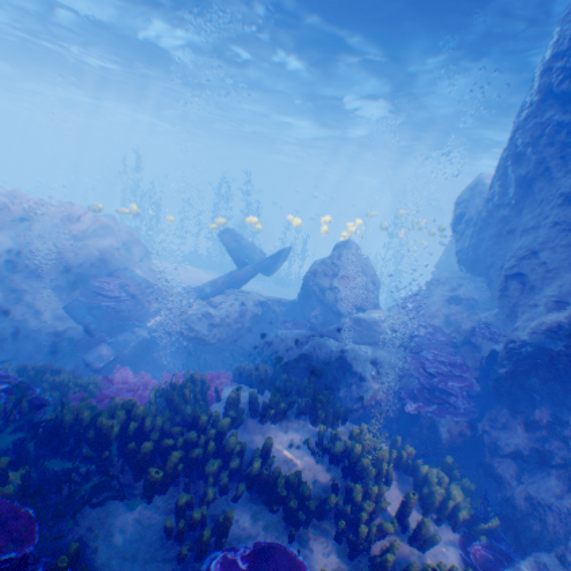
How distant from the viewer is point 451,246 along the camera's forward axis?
847 inches

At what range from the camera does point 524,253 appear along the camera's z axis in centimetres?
1052

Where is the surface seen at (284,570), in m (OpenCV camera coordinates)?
(0.01, 3.01, 4.52)

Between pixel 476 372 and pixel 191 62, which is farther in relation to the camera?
pixel 191 62

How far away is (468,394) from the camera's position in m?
9.93

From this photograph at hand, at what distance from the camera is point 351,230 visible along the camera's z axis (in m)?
23.7

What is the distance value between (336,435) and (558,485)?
4.01m

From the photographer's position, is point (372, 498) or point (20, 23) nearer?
point (372, 498)

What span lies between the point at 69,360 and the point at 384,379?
1030 cm

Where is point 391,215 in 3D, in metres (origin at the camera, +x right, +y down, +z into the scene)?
(13.32, -8.55, 52.74)

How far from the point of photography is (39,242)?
16066 millimetres

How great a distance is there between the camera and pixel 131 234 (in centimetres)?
1915

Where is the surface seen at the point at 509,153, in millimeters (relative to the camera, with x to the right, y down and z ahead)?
(6349, -3710, 11784)

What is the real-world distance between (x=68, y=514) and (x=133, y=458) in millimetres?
1060

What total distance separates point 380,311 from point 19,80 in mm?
44383

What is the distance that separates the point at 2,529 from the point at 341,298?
11.6m

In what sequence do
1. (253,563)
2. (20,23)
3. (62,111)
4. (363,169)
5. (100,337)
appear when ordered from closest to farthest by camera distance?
(253,563), (100,337), (20,23), (363,169), (62,111)

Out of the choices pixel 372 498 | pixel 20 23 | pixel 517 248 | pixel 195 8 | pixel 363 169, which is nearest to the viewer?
pixel 372 498

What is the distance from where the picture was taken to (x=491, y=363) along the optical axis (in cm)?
977

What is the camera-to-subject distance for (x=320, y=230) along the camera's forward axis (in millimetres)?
24429

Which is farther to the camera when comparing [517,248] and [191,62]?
[191,62]

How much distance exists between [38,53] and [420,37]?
2657cm

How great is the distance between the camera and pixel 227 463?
6893 millimetres
